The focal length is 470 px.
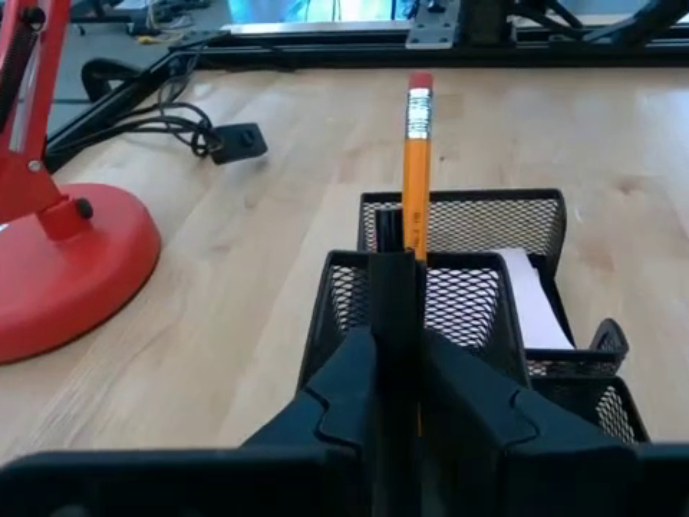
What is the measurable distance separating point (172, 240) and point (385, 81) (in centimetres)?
28.8

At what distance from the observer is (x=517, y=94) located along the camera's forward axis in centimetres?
43.6

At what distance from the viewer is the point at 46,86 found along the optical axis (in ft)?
0.840

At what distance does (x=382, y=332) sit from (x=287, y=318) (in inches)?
6.54

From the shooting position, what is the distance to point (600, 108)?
1.317 feet

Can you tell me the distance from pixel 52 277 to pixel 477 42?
44.6 centimetres

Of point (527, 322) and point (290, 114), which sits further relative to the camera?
point (290, 114)

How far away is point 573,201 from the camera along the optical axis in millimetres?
308

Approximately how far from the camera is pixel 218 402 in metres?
0.221

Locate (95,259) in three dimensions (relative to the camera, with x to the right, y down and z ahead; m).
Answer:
(-0.146, 0.001, 0.273)

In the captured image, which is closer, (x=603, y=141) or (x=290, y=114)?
(x=603, y=141)

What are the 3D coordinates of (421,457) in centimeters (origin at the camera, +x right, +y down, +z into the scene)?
(1.6, 4.1, 9.4)

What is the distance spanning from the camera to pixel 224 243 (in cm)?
31.1

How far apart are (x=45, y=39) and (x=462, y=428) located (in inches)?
11.35

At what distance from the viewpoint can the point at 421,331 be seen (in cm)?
9.8

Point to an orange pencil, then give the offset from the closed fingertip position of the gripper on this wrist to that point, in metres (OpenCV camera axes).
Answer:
(414, 173), offset (0.006, -0.041, 0.005)

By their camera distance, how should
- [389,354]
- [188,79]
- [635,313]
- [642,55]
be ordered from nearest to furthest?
[389,354] < [635,313] < [642,55] < [188,79]

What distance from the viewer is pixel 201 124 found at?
0.395 meters
